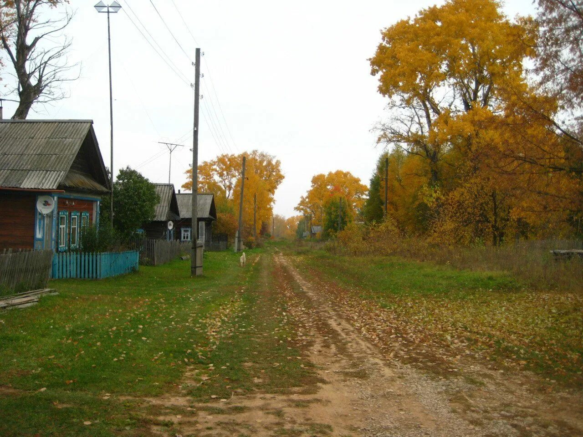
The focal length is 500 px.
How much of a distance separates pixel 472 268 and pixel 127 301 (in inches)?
542

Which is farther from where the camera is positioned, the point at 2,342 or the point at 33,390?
the point at 2,342

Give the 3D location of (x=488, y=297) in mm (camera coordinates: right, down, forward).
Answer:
(5908, 2389, 14953)

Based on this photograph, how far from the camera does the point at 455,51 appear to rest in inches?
1115

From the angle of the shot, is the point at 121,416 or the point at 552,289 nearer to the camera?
the point at 121,416

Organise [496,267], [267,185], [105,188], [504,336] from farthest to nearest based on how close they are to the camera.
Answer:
1. [267,185]
2. [105,188]
3. [496,267]
4. [504,336]

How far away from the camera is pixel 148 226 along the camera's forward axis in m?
40.2

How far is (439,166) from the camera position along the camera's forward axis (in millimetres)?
34031

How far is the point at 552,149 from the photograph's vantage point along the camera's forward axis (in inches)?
496

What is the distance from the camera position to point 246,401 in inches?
246

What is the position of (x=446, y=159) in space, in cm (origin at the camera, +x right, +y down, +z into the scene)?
(1075, -412, 3447)

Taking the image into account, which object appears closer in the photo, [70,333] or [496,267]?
[70,333]

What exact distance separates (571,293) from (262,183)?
55317mm

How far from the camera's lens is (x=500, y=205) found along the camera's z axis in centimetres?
2723

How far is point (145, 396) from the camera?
6.25 meters

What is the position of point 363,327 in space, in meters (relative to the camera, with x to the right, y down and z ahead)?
(1.67, 2.55, 11.59)

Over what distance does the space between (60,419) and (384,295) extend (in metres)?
13.4

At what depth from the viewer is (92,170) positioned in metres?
23.9

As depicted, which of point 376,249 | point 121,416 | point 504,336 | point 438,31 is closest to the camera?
point 121,416

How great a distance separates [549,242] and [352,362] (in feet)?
64.7

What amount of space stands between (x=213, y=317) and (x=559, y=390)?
8006mm

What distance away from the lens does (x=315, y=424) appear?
550cm

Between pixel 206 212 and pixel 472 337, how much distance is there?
4103 centimetres
